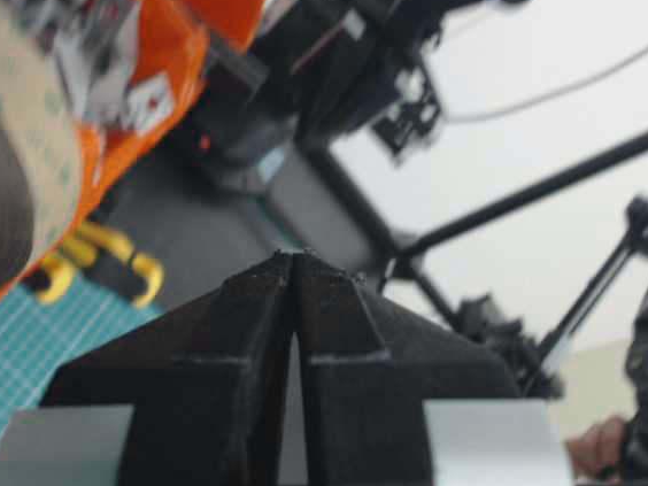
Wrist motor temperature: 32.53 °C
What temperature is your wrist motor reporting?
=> My wrist motor is reporting 32.53 °C.
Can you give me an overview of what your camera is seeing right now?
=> My two dark gripper fingers are at the bottom of the view, over a blurry, tilted workspace. On the left there's a bright orange item, a tan rounded object, something with yellow parts and a teal surface with grid lines. On the right are black bars and other dark equipment against a pale wall, with part of a person's hand near the lower right edge.
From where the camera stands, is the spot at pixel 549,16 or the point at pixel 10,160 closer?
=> the point at pixel 10,160
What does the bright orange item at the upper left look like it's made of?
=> It looks like thin, shiny plastic.
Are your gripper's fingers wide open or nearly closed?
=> Nearly closed
